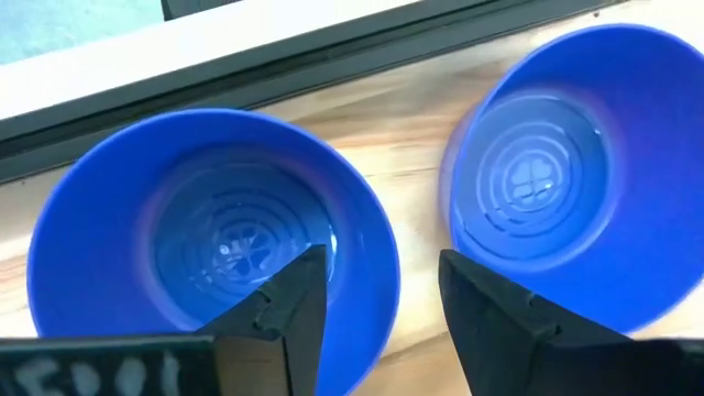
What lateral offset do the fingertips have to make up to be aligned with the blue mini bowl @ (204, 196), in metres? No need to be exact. left: 0.08 metres
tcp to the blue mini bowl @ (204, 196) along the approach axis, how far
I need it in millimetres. ~50 millimetres
